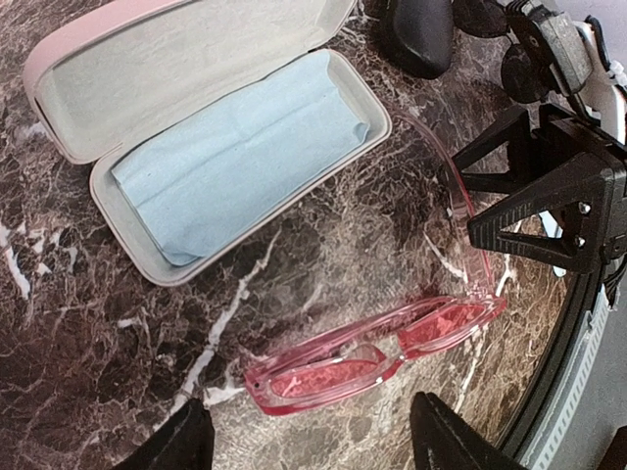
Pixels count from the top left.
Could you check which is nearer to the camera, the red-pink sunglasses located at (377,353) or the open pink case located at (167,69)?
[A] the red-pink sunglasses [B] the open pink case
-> B
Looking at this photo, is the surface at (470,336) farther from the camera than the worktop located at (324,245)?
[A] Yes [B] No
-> A
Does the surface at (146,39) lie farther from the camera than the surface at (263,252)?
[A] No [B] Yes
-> A
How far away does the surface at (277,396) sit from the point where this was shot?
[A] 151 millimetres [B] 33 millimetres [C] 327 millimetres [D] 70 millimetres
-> A
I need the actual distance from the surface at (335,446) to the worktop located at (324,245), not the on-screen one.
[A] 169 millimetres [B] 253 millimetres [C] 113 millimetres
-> C
